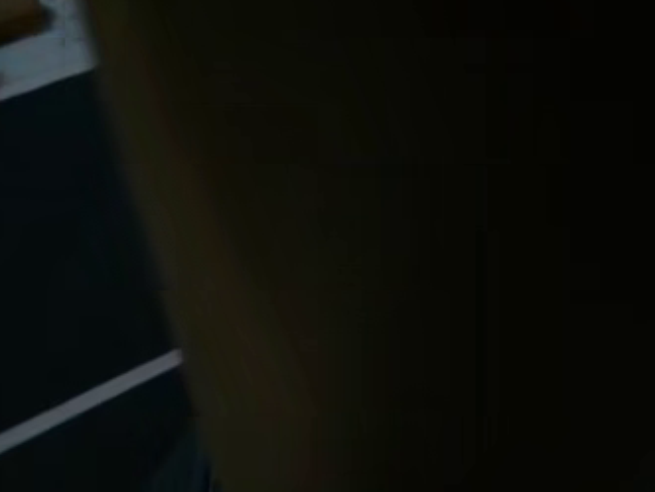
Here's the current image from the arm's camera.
Prompt: Point column 604, row 423 — depth? Report lengths in metres. Format: JSON
Response: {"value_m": 0.050}

Prompt: Point column 314, row 327 — depth? Report lengths in metres. Format: JSON
Response: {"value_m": 0.048}

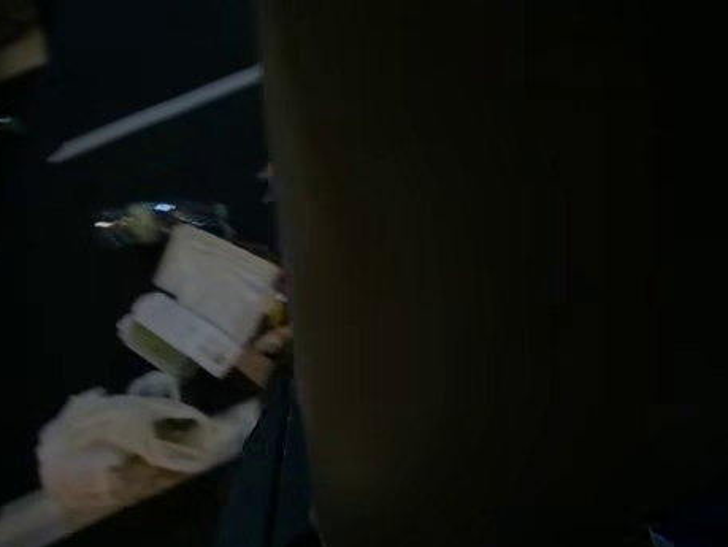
Prompt: Point column 486, row 87 — depth? Report lengths in metres. Format: JSON
Response: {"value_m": 0.038}

Prompt: Point column 636, row 343 — depth? Report lengths in metres. Format: JSON
Response: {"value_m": 0.042}

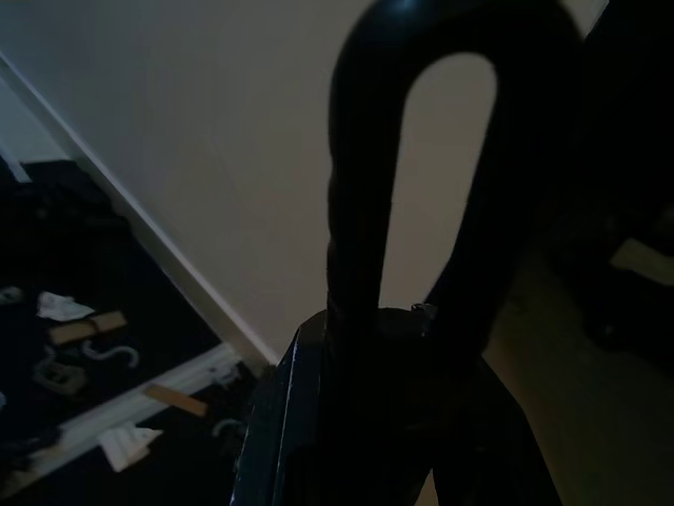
Prompt: Point column 119, row 448 — depth? Report lengths in metres. Format: JSON
Response: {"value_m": 0.640}

Prompt: Point column 226, row 291 — depth? Report lengths in metres. Format: JSON
Response: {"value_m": 0.755}

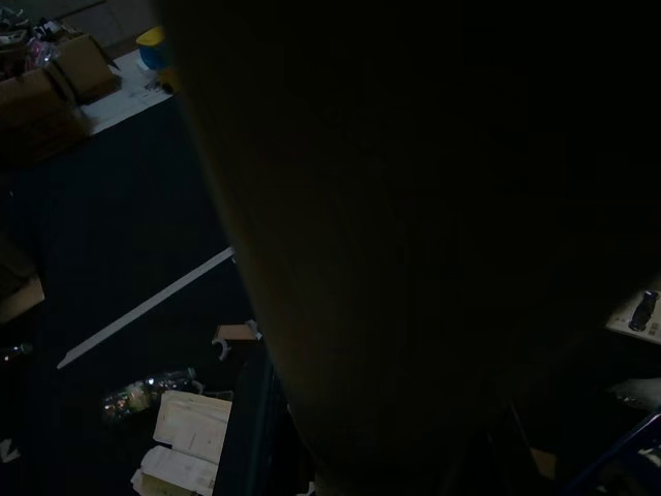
Prompt: Point column 240, row 420 — depth? Report lengths in metres. Format: JSON
Response: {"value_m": 0.067}

Prompt: Point column 174, row 348 — depth? Report lengths in metres. Format: JSON
Response: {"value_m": 0.785}

